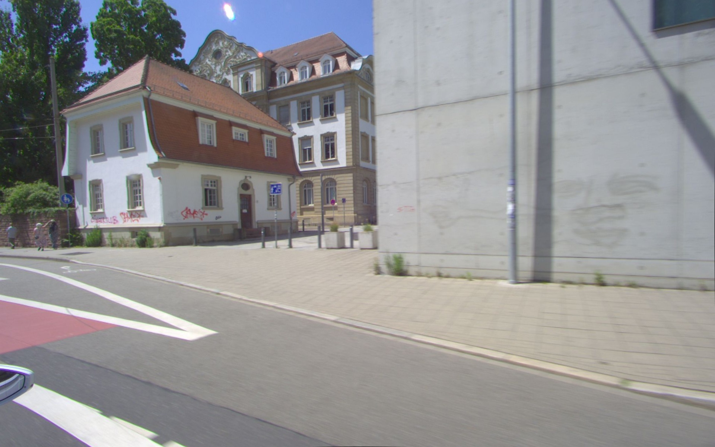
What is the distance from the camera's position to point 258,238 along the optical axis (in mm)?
23655

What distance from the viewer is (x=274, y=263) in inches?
472

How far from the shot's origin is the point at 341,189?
3867 centimetres

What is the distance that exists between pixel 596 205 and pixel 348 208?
31.9 metres

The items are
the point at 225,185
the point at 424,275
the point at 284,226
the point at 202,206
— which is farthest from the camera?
the point at 284,226

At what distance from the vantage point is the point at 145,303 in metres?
7.17

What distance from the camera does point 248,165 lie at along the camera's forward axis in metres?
24.3

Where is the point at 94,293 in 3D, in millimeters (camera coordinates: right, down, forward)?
(-5932, 1360, 8226)

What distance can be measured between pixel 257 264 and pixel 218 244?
881cm

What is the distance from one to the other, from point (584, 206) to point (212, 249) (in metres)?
15.2

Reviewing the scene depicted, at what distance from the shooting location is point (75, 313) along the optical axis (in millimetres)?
6398

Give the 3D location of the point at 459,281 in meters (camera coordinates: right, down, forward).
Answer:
(2.26, 1.09, 8.09)

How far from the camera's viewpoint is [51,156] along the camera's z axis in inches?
1137

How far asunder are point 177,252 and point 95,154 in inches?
427

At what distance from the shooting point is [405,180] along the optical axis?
876cm

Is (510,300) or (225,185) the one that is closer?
(510,300)

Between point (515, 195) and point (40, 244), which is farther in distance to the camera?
point (40, 244)

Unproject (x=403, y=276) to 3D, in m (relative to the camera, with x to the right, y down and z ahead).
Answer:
(1.11, 1.08, 8.82)

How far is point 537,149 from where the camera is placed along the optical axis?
7.41 meters

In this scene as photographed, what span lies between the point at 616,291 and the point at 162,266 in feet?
42.2

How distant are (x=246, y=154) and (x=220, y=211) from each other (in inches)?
173

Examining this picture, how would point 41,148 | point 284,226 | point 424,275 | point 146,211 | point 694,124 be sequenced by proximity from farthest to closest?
point 41,148
point 284,226
point 146,211
point 424,275
point 694,124

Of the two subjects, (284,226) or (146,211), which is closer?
(146,211)
